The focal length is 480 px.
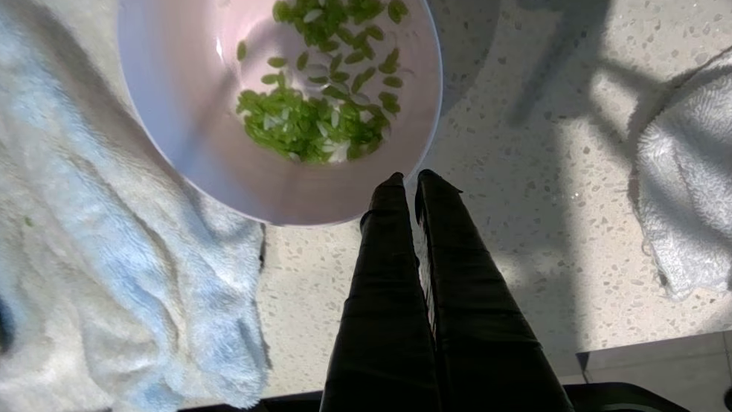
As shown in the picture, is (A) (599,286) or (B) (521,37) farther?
(A) (599,286)

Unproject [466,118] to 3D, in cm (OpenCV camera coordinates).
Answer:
(4.2, -3.6, 19.9)

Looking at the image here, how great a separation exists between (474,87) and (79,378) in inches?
13.95

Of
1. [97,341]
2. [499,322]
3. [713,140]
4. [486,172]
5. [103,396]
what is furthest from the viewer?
[103,396]

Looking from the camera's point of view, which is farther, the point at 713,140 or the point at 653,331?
the point at 653,331

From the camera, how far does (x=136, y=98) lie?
0.179 meters

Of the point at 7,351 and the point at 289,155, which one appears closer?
the point at 289,155

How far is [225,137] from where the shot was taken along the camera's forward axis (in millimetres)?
209

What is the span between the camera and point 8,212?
0.864ft

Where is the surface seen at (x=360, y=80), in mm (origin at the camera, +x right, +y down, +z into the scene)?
(-2, -52, 198)

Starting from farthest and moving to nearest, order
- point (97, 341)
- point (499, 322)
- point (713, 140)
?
point (97, 341), point (713, 140), point (499, 322)

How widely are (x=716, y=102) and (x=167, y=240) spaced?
0.237m

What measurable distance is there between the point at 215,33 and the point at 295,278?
13.4 cm

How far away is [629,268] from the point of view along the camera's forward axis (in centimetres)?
21.7

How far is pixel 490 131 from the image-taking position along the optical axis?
19.9 centimetres

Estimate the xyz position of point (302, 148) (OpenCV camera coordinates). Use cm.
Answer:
(-2.9, -2.6, 21.6)

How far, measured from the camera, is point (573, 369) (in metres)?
0.257

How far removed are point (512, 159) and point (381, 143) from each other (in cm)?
5.6

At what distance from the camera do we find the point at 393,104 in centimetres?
20.0

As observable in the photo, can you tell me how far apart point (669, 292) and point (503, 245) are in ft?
0.244

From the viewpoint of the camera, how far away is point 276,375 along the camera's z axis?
1.036 feet

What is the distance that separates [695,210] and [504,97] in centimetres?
8.2

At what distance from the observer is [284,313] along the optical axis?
0.285 meters
